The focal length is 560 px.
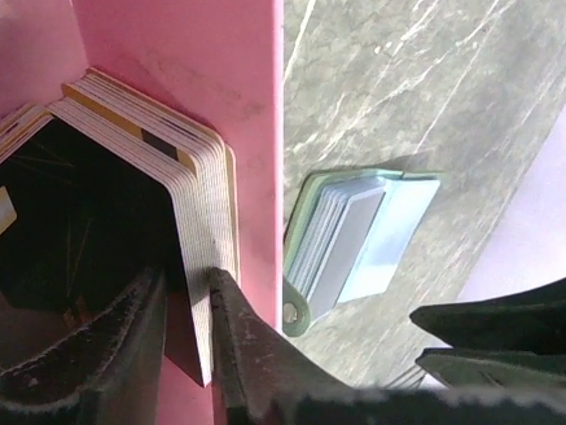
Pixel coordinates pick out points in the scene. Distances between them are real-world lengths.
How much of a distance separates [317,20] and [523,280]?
2.211 ft

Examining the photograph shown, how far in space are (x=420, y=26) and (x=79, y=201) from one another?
0.749ft

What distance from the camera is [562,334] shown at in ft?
1.235

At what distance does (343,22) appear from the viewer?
0.252m

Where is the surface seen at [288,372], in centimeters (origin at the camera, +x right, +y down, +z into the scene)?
(0.0, 2.3, 8.1)

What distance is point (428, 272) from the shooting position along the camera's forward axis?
1.970ft

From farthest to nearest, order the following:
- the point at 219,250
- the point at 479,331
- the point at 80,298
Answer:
the point at 479,331 > the point at 80,298 > the point at 219,250

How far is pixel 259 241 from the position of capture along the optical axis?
0.141 m

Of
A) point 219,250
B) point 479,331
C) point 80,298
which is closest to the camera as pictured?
point 219,250

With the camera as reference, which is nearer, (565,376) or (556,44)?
(565,376)

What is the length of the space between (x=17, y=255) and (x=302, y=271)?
19.4 cm

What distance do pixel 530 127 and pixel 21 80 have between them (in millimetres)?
607

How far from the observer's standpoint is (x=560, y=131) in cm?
77.7

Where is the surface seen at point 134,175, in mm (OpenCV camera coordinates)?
(-34, -8, 124)

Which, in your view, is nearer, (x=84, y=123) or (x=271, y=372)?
(x=271, y=372)

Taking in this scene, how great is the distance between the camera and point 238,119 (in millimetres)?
121

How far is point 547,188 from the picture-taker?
0.788m

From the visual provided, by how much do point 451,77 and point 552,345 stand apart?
184 mm

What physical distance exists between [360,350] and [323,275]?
24.7 cm

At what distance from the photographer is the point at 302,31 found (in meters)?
0.231

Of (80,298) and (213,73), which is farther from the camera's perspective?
(80,298)

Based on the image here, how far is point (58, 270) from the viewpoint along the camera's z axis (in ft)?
0.504

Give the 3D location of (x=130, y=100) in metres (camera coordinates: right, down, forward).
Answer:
(-0.039, -0.028, 0.138)
